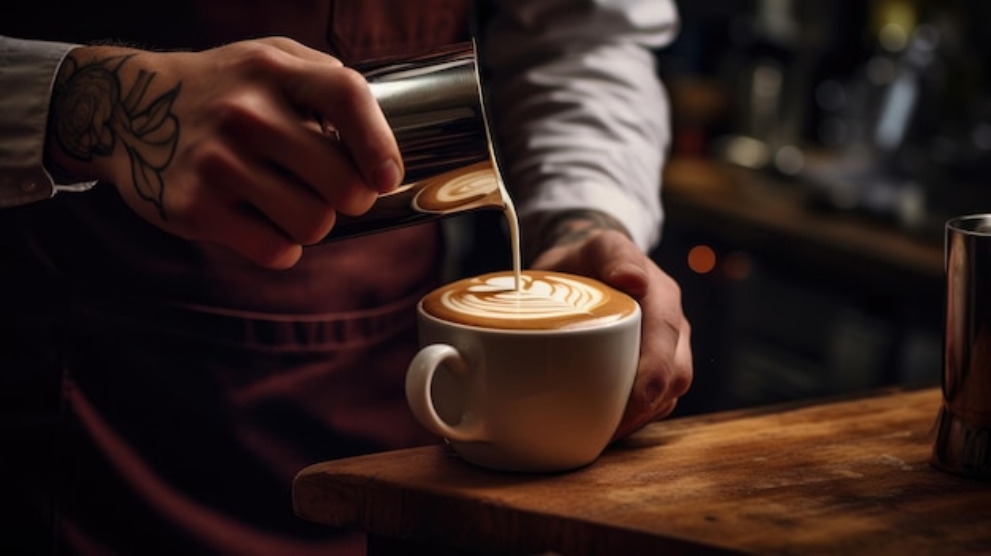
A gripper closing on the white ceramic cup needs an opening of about 90 millimetres.
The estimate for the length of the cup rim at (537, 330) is 101 millimetres.
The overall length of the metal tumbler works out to 116 millimetres.
